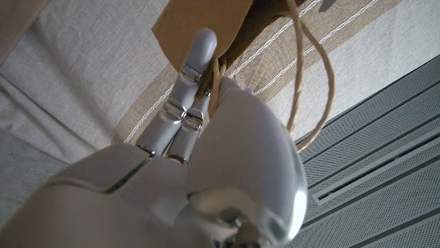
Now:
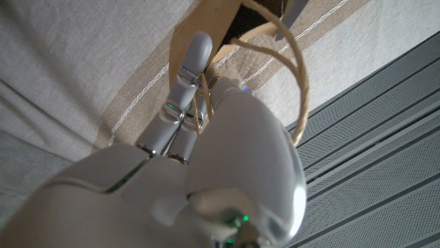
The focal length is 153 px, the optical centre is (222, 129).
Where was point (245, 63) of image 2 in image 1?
[253, 77]
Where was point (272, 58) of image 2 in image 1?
[280, 73]
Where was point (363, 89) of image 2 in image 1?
[378, 100]
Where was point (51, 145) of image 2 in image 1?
[68, 156]
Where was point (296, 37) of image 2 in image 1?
[305, 52]
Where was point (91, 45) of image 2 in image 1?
[108, 63]
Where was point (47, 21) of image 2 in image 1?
[71, 44]
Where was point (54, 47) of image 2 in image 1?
[75, 67]
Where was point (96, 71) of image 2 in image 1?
[111, 88]
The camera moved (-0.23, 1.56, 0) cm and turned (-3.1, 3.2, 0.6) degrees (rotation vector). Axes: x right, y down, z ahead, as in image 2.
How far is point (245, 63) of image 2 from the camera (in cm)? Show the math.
In image 1: (253, 77)
Lens distortion: small, but non-square pixels can throw off triangulation
Depth by eye: about 51.6 cm
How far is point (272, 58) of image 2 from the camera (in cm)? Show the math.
In image 1: (280, 73)
Lens distortion: small, but non-square pixels can throw off triangulation
Depth by eye: about 52.7 cm
